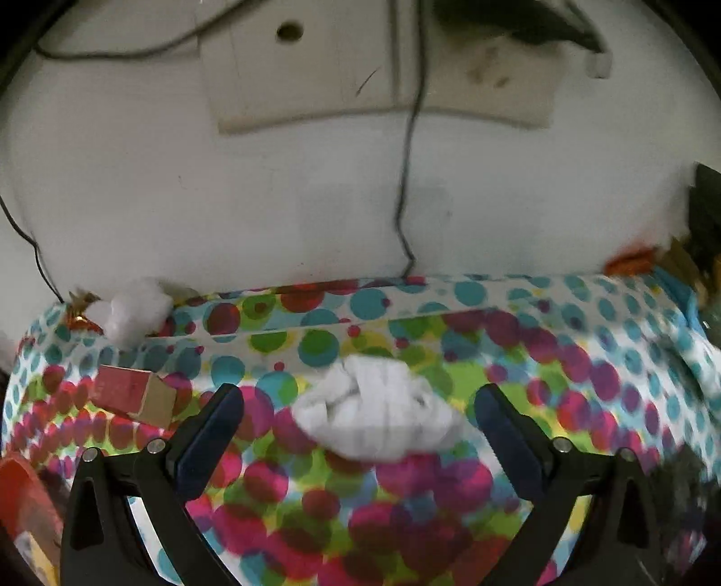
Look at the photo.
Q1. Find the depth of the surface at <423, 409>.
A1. 11 centimeters.

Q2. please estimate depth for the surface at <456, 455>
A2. 12 centimeters.

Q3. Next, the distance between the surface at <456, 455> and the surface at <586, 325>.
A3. 14 centimeters.

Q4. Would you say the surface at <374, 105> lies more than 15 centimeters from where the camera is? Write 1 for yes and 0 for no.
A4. 0

